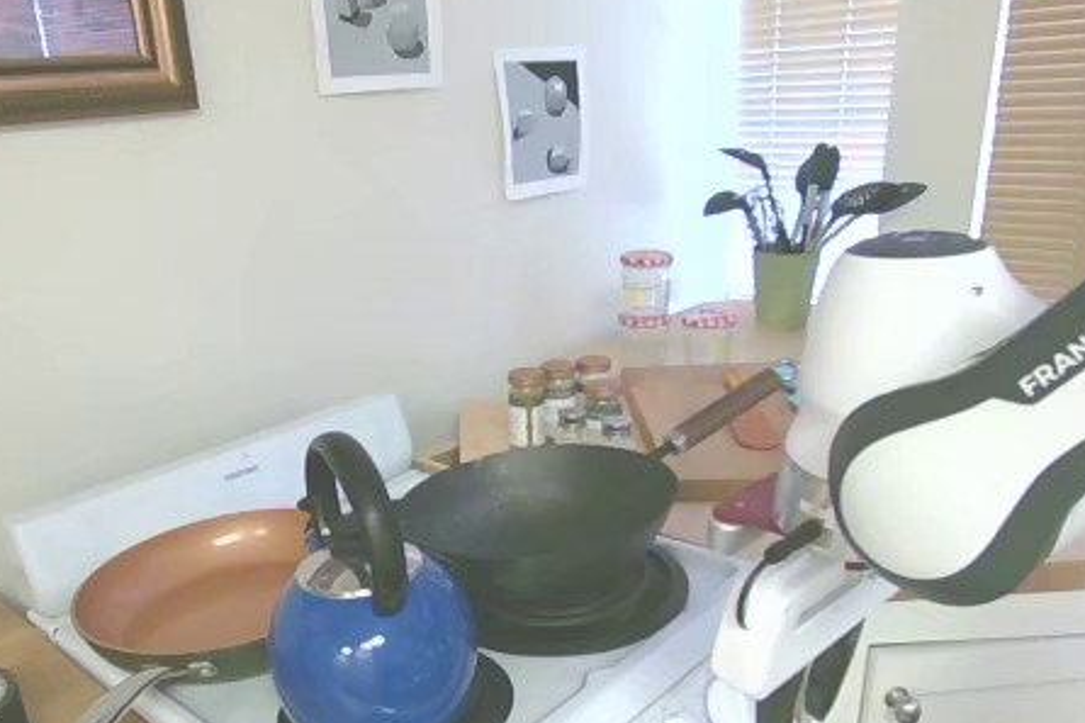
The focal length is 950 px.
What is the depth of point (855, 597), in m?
0.59
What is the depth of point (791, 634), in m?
0.55
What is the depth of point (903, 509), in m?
0.40
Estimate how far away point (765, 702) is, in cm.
63.3
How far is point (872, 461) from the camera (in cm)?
41.4
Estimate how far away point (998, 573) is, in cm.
39.4
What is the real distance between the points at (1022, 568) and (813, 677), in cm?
29.2
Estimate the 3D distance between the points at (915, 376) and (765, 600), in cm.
14.3
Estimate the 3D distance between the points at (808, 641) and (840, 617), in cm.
3.5
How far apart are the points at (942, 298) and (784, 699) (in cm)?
27.6
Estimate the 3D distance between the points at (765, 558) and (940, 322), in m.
0.15
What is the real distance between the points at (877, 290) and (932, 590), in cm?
15.7
